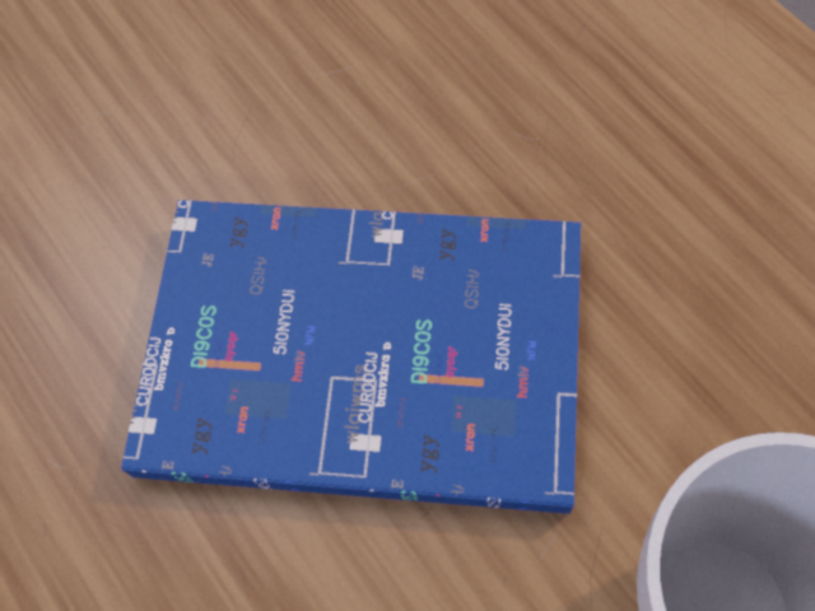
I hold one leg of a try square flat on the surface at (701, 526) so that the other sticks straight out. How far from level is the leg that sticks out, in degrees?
13
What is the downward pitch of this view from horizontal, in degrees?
67
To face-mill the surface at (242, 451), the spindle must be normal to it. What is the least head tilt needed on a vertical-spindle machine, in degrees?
0
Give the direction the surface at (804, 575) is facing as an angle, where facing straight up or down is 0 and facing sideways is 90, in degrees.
77
